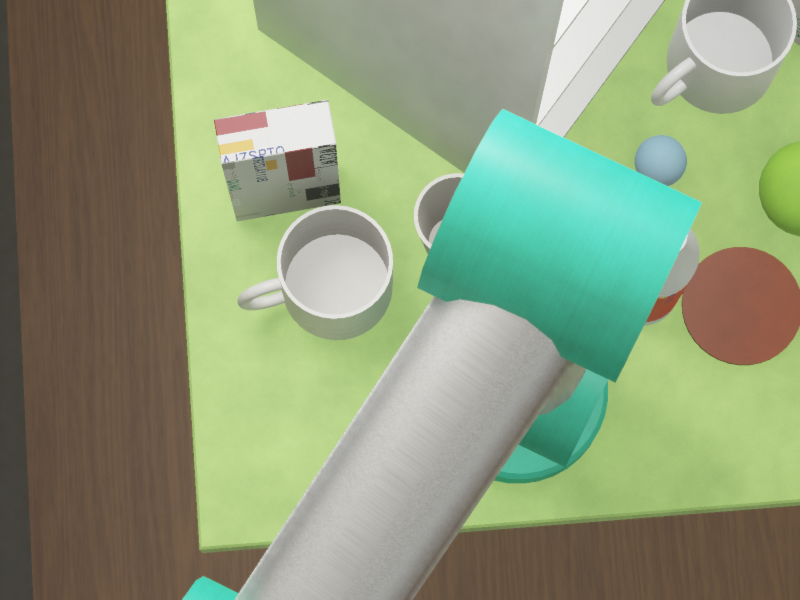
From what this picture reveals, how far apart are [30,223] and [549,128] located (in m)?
0.88

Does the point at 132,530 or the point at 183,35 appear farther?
the point at 132,530

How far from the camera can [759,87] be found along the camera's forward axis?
1.81 m

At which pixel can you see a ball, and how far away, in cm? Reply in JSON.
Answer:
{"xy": [661, 159], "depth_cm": 180.9}

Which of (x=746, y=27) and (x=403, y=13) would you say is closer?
(x=403, y=13)

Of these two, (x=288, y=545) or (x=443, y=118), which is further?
(x=443, y=118)

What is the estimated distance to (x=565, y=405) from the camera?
1634 millimetres

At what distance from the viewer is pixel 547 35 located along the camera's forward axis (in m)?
1.43

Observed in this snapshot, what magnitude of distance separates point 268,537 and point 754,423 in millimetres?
403

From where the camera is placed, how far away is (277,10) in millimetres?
1785

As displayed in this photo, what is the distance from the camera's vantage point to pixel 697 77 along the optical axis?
5.909ft

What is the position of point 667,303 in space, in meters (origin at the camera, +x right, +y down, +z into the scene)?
(0.210, 0.003, 1.750)

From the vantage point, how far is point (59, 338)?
2507 millimetres

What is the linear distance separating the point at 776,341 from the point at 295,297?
394 mm

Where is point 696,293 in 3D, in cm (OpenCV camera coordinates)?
(24.2, -0.5, 182.5)

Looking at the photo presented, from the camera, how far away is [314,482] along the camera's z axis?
1.25 meters

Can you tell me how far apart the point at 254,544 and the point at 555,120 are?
1.405 feet

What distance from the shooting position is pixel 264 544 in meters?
1.78

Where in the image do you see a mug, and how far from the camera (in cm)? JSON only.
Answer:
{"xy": [330, 274], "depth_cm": 182.7}
